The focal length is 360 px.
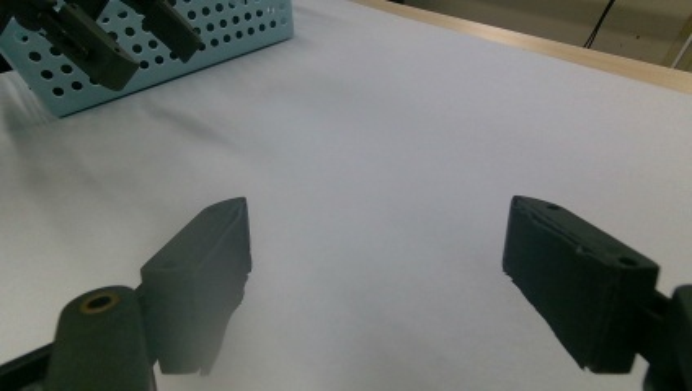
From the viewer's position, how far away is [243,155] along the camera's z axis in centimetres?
26.8

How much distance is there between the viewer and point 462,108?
0.299 metres

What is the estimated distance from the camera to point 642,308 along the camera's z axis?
6.6 centimetres

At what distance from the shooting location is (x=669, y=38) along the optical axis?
110.2cm

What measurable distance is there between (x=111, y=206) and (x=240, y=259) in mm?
196

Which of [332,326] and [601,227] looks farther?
[601,227]

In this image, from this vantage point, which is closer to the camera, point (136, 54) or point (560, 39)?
point (136, 54)

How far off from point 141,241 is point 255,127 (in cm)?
12.8

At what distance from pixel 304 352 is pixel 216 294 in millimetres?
99

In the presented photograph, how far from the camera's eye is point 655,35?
1.116 meters

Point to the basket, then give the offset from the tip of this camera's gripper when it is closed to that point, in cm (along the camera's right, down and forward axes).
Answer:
(237, 26), offset (-12.5, -18.7, 26.7)

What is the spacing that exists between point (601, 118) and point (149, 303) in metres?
0.330

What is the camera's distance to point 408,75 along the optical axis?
1.143 feet

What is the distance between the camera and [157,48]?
339mm

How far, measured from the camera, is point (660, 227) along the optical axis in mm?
198

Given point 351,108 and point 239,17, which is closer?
point 351,108

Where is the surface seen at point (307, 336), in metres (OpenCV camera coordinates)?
(-0.018, 0.066, 0.164)

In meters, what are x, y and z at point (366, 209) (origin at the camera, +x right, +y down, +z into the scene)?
(0.013, 0.009, 0.221)
